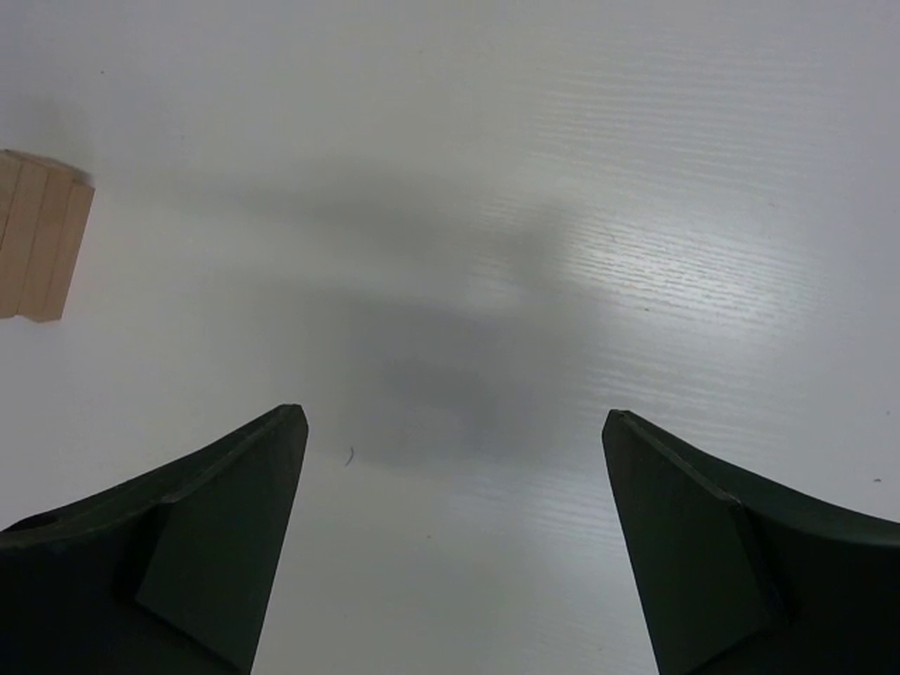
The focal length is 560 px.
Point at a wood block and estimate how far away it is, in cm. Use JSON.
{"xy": [54, 207], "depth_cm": 26.5}
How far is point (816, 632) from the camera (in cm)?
6.2
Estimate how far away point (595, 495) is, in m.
0.27
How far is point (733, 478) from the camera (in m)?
0.09
